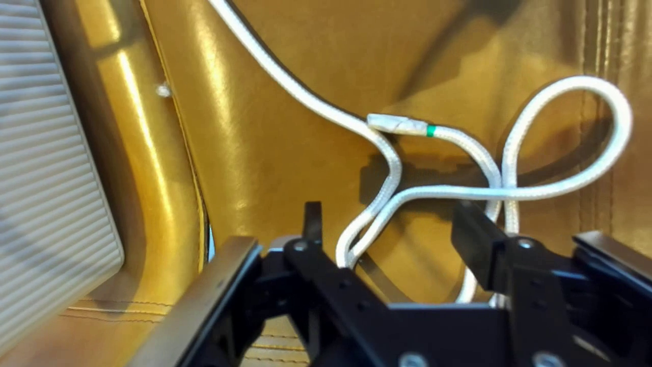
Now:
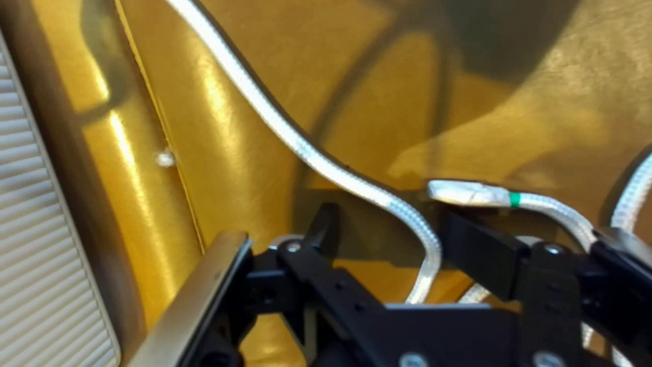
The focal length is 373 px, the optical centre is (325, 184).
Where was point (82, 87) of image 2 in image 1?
[97, 27]
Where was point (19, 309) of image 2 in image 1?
[45, 203]
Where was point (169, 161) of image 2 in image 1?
[166, 92]
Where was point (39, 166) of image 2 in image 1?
[61, 92]
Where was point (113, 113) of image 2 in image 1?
[122, 50]
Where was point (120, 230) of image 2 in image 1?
[126, 149]
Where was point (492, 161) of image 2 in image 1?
[415, 95]
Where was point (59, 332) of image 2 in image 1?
[76, 227]
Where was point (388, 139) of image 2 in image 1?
[338, 76]
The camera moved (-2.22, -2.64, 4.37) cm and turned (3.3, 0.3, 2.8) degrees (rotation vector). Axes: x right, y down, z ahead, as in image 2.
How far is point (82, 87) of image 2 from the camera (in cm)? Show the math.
Same point in image 1: (97, 27)
Lens distortion: small
Corrected for the turn = (97, 27) rotated by (-3.3, -0.3, -2.8) degrees = (92, 62)
Parallax in y = 62 - 87 = -25 px
Pixels from centre = 62 - 184 = -122 px
Depth = (focal length * move down - pixels from centre * move ahead) / parallax = (373 * (-2.64) - (-122) * 4.37) / (-25) = (-984.72 - (-533.14)) / (-25) = -451.58 / (-25) = 18.1 cm
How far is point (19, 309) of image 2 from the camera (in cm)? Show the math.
Same point in image 1: (45, 203)
Lens distortion: small
Corrected for the turn = (45, 203) rotated by (-3.3, -0.3, -2.8) degrees = (42, 239)
Parallax in y = 239 - 309 = -70 px
Pixels from centre = 239 - 184 = 55 px
Depth = (focal length * move down - pixels from centre * move ahead) / parallax = (373 * (-2.64) - 55 * 4.37) / (-70) = (-984.72 - 240.35) / (-70) = -1225.07 / (-70) = 17.5 cm
